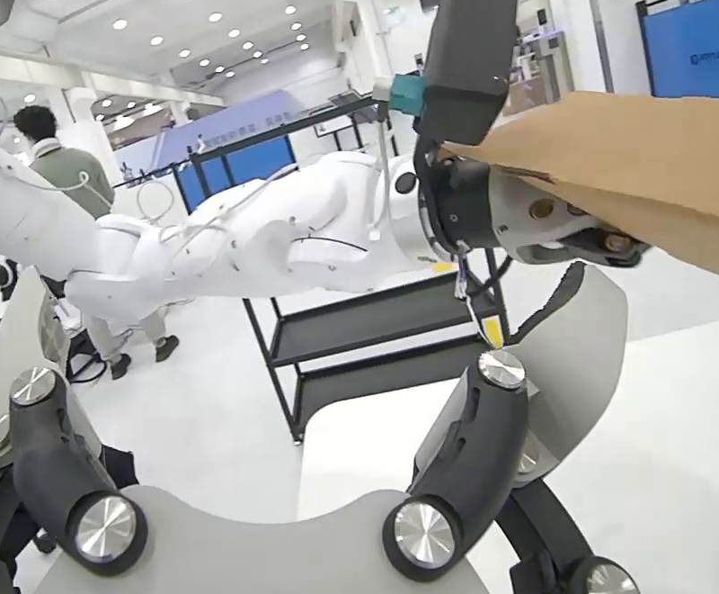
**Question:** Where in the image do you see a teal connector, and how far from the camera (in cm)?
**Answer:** (x=404, y=94), 18 cm

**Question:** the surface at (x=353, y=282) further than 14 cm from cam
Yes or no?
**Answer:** yes

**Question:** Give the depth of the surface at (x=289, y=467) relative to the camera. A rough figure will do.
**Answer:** approximately 144 cm

